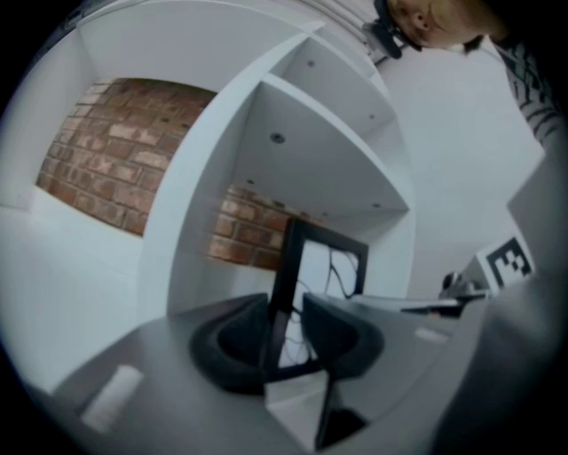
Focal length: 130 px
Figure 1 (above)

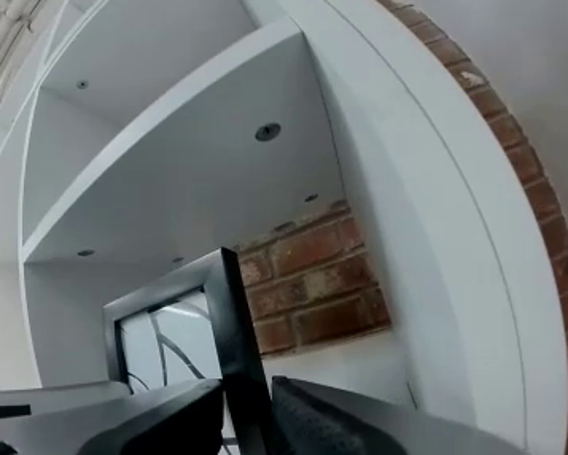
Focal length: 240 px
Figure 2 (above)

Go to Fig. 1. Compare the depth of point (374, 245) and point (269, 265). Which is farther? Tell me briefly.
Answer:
Comparing how far point (374, 245) and point (269, 265) are from the camera, the farther is point (269, 265).
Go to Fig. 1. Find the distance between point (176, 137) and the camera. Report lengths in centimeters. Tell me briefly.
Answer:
Point (176, 137) sits 27.0 cm from the camera.
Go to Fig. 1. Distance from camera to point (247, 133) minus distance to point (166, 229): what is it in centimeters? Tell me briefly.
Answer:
Point (247, 133) is more remote from the camera than point (166, 229) by 7.4 cm.
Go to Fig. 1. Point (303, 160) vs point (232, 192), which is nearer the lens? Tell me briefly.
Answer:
Comparing how far point (303, 160) and point (232, 192) are from the camera, the nearer is point (303, 160).
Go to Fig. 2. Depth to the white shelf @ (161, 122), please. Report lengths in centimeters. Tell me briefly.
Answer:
From the lens, the white shelf @ (161, 122) is about 9.2 cm away.
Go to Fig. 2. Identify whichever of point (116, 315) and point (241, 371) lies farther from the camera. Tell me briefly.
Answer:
From the camera's viewpoint, the farther of point (116, 315) and point (241, 371) is point (116, 315).
